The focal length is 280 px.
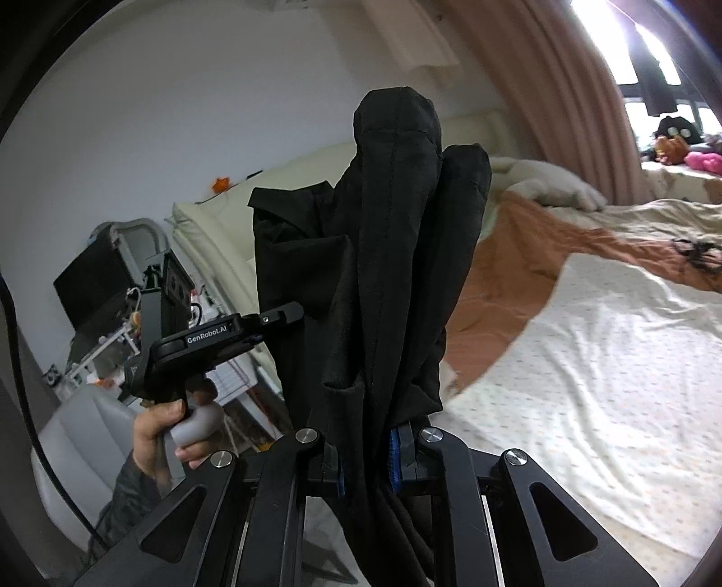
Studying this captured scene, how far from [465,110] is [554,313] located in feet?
4.424

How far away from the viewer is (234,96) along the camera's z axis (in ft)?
2.423

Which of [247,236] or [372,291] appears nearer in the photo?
[372,291]

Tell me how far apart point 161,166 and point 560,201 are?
1.526 m

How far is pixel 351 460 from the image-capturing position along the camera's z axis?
0.263ft

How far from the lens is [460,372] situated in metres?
0.584

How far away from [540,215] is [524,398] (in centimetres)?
71.0

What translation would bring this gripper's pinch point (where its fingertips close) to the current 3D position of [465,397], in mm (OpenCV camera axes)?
(199, 139, 384)

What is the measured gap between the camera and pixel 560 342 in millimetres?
520

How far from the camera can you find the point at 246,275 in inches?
27.86

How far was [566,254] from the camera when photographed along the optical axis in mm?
701

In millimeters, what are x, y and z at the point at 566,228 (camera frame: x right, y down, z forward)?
(696, -282, 745)

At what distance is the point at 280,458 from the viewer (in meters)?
0.067

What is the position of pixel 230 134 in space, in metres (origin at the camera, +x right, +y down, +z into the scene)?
(-0.495, -0.644, 0.782)

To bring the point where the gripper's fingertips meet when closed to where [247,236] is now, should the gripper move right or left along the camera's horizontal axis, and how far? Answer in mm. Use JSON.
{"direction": "left", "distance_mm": 369}

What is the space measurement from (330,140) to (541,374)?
107.3cm

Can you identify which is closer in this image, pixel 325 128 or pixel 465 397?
pixel 465 397

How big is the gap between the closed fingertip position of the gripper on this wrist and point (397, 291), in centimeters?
5.9

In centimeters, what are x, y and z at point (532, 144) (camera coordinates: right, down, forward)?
(98.9, -97.9, 121.3)

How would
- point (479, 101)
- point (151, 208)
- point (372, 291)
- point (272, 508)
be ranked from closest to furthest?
point (272, 508) < point (372, 291) < point (151, 208) < point (479, 101)

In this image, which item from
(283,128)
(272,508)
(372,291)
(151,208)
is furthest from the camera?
(283,128)

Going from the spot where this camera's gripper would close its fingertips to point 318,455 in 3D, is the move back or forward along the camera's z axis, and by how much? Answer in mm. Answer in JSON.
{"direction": "back", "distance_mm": 52}

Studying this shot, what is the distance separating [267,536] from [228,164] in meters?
1.068

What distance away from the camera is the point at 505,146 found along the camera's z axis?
1.335m

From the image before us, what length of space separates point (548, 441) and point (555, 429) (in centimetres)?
2.7

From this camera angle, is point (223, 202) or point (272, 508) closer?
point (272, 508)

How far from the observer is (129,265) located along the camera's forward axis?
2.249ft
